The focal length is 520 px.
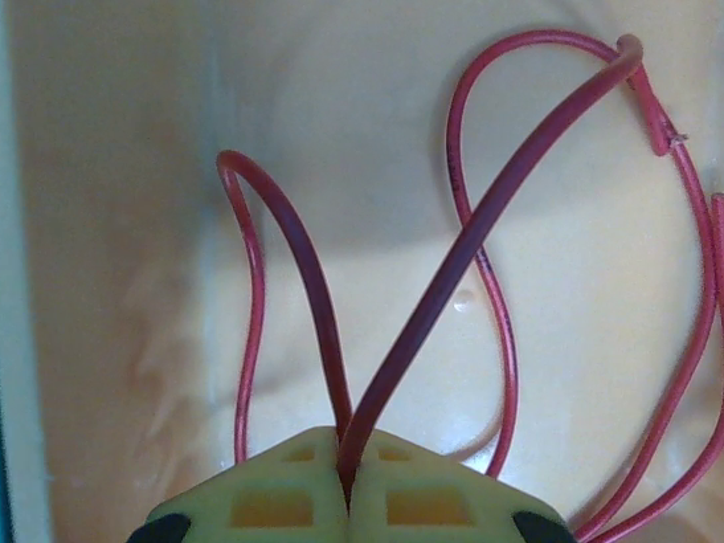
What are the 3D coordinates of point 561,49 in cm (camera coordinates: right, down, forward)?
(4.9, -5.4, 12.6)

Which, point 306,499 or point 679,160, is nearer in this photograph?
point 306,499

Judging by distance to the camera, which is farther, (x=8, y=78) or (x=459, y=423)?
(x=459, y=423)

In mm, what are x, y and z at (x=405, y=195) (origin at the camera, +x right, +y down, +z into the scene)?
(11, -19, 129)

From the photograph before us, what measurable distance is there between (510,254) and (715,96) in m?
0.064

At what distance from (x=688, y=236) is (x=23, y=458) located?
0.154 m

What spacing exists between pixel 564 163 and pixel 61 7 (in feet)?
0.369

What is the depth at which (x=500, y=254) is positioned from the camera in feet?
0.442

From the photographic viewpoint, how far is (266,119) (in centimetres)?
12.1

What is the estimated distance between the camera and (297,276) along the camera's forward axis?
130mm

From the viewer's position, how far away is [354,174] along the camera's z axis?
12.7 centimetres

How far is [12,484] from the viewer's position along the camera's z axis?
6.7 cm

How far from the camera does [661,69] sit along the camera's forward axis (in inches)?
5.11

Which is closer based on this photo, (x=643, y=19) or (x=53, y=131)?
(x=53, y=131)

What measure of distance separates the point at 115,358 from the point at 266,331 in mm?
48

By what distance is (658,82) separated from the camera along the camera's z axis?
0.428 ft

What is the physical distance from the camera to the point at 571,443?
0.482ft
